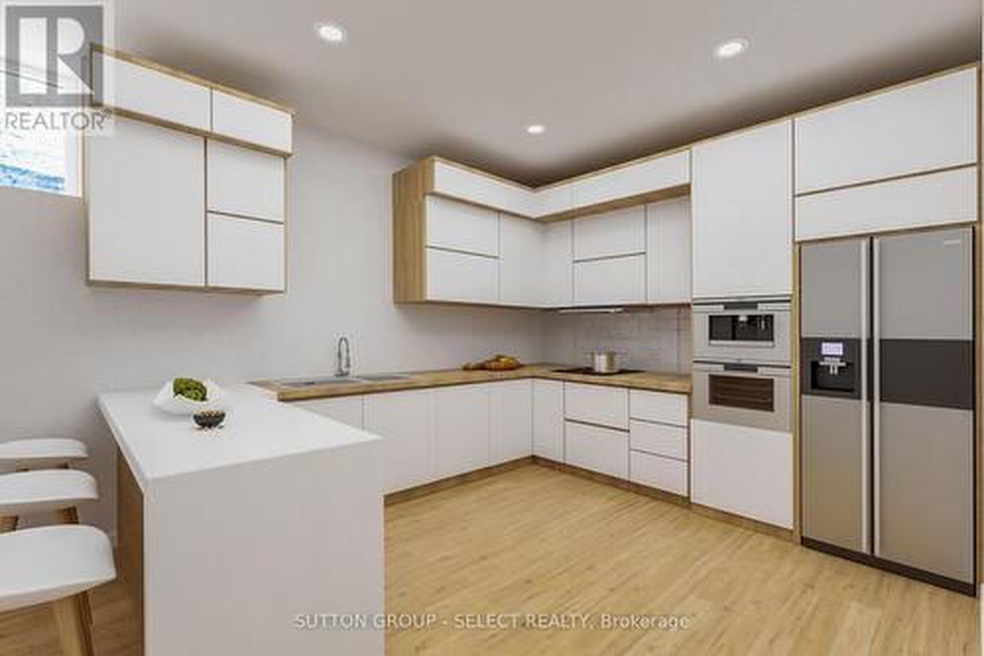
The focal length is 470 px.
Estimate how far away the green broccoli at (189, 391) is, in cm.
181.7
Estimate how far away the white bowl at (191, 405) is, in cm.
177.1
